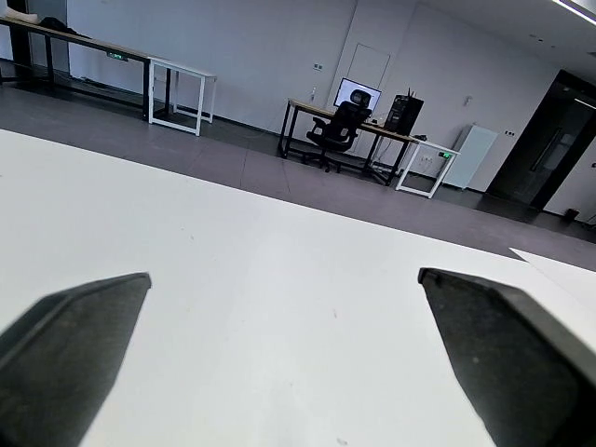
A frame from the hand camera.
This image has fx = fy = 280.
Using depth, how far is point (x=224, y=424) from point (x=370, y=322)?
A) 194mm
B) 129mm
B)

From where this photo was taken, how far away is point (x=370, y=322)?
A) 221mm
B) 112mm
C) 57mm
D) 436mm
A)

Compare point (x=413, y=407) with point (x=224, y=424): which one is closer to the camera?
A) point (x=413, y=407)
B) point (x=224, y=424)
B)

Work out how far point (x=491, y=413) is from the camera's viewpoint.
A) 61mm
B) 618mm
C) 286mm
D) 132mm
A)

camera to point (x=414, y=407) distance pls
A) 101mm
B) 168mm
C) 282mm
B)

How far do you reckon point (x=413, y=407) is from point (x=536, y=270)?
A) 643mm
B) 414mm
B)

